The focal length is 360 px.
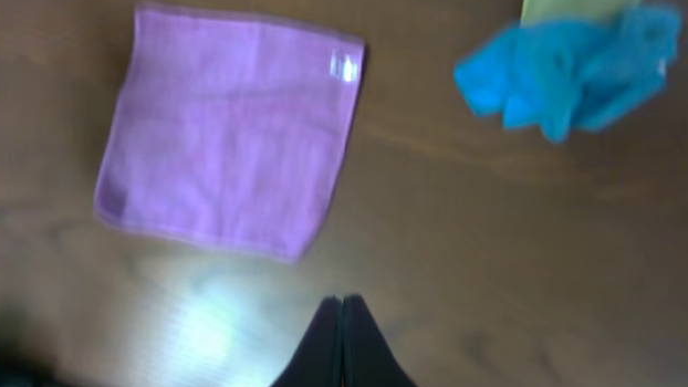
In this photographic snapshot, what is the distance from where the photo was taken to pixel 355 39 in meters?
0.451

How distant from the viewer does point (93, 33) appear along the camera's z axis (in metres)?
0.480

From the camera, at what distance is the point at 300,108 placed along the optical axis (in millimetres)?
445

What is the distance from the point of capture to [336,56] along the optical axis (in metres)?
0.449

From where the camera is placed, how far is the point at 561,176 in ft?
1.357

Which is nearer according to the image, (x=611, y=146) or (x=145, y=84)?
(x=611, y=146)

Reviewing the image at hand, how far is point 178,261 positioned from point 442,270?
1.040ft

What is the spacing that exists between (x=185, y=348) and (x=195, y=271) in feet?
0.301

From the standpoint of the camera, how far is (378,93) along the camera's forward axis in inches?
17.35

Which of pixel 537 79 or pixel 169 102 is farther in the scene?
pixel 169 102

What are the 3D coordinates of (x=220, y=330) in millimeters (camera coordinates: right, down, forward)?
(-147, 162, 424)

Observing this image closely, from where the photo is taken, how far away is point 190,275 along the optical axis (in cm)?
43.3

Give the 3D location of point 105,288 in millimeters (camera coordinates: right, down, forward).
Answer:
(-298, 118, 440)

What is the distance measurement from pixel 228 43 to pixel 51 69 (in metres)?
0.252

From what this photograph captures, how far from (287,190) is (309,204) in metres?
0.032

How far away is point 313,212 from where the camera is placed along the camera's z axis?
0.428m

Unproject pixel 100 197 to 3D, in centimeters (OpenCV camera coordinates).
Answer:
(-31.4, 0.5, 45.3)

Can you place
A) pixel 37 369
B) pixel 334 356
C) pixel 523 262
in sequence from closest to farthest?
1. pixel 334 356
2. pixel 523 262
3. pixel 37 369

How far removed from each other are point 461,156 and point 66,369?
546 mm

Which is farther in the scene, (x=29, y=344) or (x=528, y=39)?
(x=29, y=344)

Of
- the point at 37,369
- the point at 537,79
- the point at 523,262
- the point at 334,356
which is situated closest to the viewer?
the point at 334,356

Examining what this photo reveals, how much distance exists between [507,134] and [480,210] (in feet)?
0.315

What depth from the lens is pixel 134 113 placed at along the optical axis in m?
0.462
